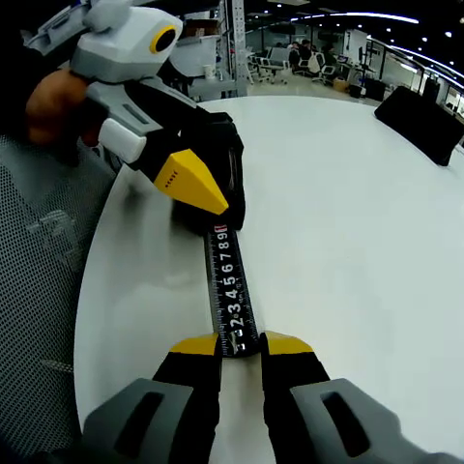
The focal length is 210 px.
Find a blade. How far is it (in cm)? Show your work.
Location: (227, 284)
Edge pixels: (210, 295), (247, 287)
Size in the image = sqrt((247 - 210)^2 + (295 - 287)^2) = 38 px
Actual size: about 2.5 cm
Distance from the camera = focal length * actual size / size in the image = 210 * 2.5 / 38 = 13.8 cm
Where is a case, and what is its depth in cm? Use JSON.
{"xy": [225, 164], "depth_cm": 13.9}
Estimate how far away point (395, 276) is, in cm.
13.6
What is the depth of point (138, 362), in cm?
11.2
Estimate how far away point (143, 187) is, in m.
0.225
